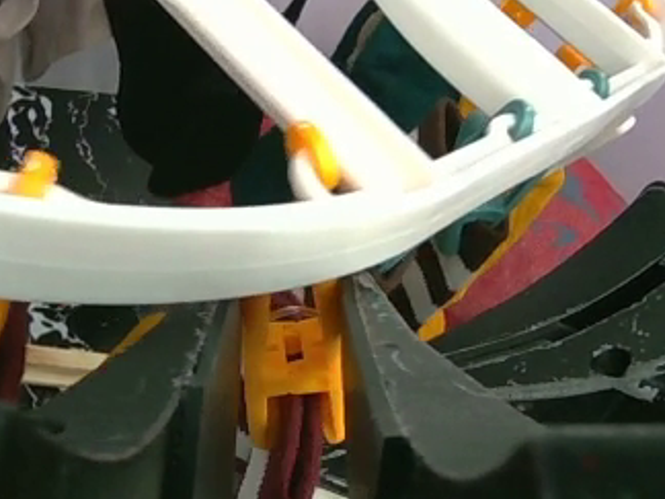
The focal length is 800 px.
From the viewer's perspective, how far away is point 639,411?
18.8cm

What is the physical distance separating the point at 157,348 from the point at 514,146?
0.294ft

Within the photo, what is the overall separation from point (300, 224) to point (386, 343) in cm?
2.1

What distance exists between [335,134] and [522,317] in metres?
0.092

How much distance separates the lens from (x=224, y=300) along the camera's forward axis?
11.8 cm

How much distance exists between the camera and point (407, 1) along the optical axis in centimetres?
18.6

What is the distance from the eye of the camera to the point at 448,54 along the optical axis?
188 mm

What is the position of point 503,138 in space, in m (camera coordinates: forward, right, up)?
(0.163, 0.035, 0.023)

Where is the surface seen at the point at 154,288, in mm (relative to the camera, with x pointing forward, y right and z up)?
(106, -23, -5)

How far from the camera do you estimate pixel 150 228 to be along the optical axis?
0.100m

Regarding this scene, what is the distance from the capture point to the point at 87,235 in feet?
0.317

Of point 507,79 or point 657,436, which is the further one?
point 507,79

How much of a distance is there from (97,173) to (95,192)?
2.2 cm

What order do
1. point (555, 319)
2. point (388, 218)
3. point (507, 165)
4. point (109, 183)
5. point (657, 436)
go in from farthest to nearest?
point (109, 183) > point (555, 319) > point (507, 165) > point (388, 218) > point (657, 436)

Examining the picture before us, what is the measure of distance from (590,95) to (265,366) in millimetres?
106

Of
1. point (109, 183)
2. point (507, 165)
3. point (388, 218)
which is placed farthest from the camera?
point (109, 183)

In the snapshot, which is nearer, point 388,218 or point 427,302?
point 388,218

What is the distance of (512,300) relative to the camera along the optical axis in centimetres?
20.8

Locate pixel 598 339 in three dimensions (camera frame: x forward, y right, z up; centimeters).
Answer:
(19.1, 6.2, -2.1)

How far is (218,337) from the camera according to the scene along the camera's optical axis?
4.14 inches

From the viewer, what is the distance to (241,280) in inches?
4.43

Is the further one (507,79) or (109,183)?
(109,183)

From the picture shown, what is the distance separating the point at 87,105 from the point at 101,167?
7.2 centimetres
